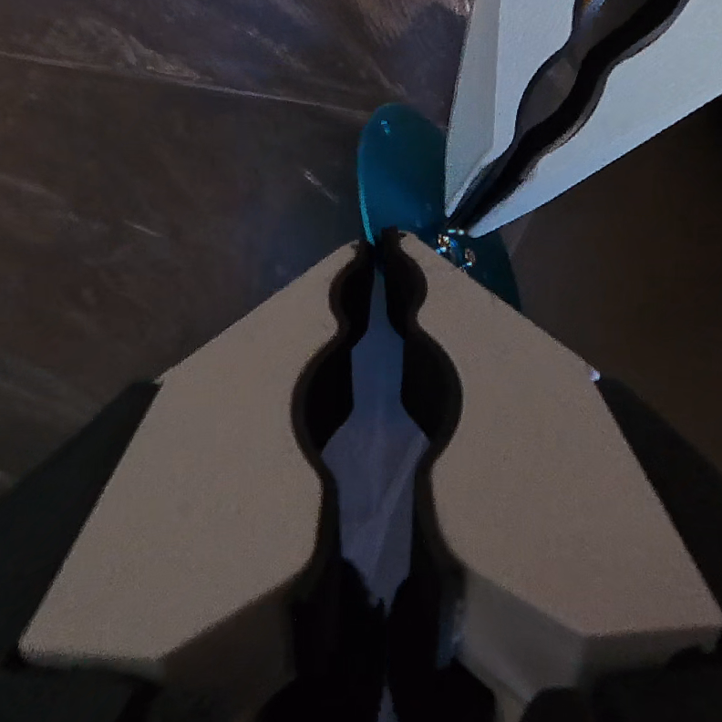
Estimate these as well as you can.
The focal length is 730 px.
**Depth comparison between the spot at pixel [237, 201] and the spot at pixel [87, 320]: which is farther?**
That would be the spot at pixel [237, 201].

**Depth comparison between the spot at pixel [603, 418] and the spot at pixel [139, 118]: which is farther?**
That would be the spot at pixel [139, 118].

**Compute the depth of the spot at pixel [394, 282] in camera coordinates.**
It's about 5.0 inches away.

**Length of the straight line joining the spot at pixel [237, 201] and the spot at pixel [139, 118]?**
Straight line: 1.0 inches.

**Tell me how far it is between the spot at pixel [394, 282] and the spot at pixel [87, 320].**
Around 2.2 inches.

